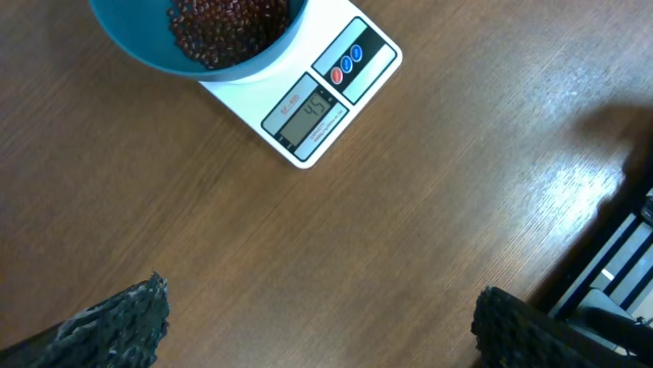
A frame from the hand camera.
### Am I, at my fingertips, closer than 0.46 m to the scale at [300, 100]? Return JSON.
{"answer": true}

